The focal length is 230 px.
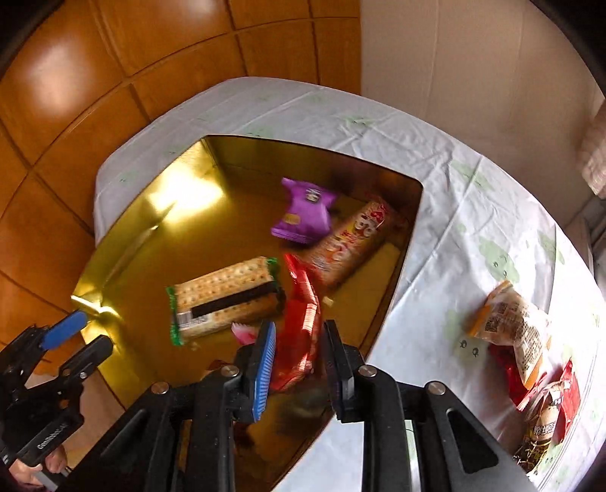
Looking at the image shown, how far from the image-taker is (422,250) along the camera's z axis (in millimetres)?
192

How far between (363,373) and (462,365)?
0.14m

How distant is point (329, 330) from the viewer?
10.2 centimetres

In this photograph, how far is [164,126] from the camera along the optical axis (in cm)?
42.4

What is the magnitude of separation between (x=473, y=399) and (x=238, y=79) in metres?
0.83

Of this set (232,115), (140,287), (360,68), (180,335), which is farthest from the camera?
(360,68)

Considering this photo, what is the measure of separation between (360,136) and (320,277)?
9.14 inches

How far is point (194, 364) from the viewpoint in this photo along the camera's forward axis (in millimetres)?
170

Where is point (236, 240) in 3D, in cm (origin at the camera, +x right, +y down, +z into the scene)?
(-6.0, -2.3, 22.5)

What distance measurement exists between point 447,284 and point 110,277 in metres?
0.36

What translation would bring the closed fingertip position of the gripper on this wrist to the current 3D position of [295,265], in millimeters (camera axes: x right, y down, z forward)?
(-3, -36, 22)

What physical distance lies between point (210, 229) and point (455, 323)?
254 millimetres

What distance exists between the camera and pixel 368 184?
20.1 cm

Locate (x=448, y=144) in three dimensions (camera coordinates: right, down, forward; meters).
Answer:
(0.227, -0.181, 0.262)

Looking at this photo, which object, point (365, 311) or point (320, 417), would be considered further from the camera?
point (365, 311)

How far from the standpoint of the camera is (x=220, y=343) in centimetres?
17.7

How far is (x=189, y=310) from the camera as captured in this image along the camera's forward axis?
17.3 centimetres

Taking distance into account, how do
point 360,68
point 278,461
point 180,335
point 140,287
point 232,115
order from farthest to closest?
point 360,68 → point 232,115 → point 140,287 → point 180,335 → point 278,461

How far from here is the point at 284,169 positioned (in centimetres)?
24.7

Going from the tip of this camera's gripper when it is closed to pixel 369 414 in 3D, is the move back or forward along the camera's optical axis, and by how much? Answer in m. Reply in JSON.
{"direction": "back", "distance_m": 0.072}

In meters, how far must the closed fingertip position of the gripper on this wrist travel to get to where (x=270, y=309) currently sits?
0.05

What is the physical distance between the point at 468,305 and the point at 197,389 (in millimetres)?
205

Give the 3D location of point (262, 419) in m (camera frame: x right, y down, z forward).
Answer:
(-0.026, 0.115, 0.143)

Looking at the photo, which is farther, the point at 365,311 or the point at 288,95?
the point at 288,95

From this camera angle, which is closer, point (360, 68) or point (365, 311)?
point (365, 311)

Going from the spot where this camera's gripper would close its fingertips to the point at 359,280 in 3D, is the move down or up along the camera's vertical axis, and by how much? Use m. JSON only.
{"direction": "up", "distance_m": 0.023}

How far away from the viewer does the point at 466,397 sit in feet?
0.42
